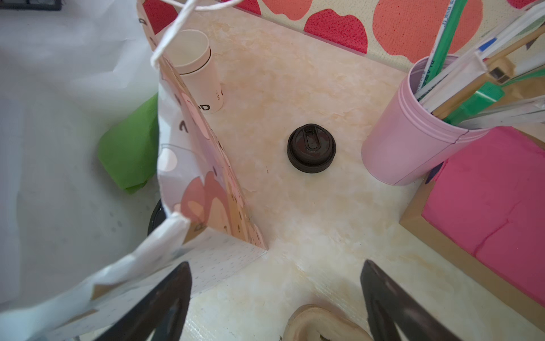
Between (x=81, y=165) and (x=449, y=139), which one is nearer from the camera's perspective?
(x=81, y=165)

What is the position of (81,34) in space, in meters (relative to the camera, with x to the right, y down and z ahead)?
(-0.175, -0.109, 0.173)

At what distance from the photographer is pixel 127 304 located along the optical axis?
11.1cm

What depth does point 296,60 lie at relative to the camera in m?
0.475

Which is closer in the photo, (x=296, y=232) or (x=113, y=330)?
(x=113, y=330)

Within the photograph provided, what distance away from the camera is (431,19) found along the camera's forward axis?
0.368 metres

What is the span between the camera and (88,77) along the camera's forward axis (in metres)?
0.197

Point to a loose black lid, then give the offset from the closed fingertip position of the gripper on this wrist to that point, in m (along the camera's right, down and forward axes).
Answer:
[311,147], offset (0.067, -0.079, 0.248)

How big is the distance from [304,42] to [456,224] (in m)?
0.478

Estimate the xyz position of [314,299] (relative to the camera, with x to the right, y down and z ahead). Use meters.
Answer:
(0.059, 0.182, 0.274)

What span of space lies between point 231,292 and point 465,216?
353 millimetres

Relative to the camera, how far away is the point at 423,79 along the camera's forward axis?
0.806 feet

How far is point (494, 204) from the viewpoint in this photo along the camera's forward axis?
0.894ft

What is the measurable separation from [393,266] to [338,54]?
43.9 cm

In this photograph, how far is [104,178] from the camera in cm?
20.6

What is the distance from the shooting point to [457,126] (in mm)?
213

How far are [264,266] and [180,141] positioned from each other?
260mm

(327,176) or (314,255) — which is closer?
(314,255)
